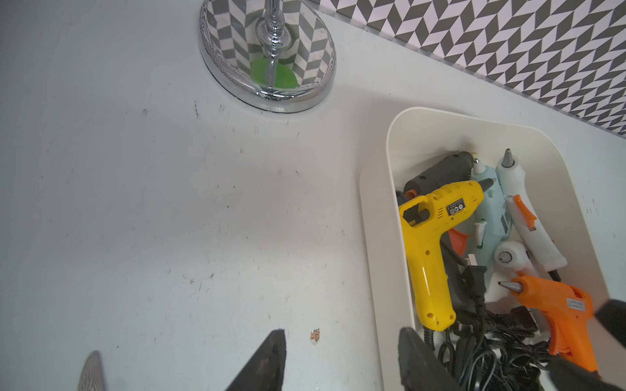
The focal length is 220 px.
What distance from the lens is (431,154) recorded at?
0.30 m

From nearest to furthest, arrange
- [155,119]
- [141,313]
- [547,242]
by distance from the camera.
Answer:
[141,313] → [155,119] → [547,242]

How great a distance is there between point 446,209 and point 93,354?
0.30 m

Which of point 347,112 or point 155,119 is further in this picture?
point 347,112

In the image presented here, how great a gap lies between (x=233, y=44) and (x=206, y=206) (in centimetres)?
16.7

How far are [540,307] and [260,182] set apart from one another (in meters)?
0.30

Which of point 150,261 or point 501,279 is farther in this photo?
point 501,279

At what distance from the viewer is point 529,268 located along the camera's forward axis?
0.763 feet

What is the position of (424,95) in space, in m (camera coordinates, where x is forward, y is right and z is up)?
(0.359, 0.170, 0.162)

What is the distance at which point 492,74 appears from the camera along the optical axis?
427 mm

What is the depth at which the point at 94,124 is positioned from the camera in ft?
0.63

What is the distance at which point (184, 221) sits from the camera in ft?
0.63

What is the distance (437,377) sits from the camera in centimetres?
6.1

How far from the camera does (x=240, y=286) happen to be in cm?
19.4

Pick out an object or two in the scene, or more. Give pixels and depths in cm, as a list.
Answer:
- orange glue gun [555, 305]: 20.8 cm
- bare white tabletop [170, 220]: 19.0 cm

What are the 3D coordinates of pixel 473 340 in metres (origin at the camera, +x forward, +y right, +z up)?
(0.210, 0.146, -0.125)

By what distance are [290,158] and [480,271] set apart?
0.737 ft

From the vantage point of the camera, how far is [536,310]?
0.741 ft
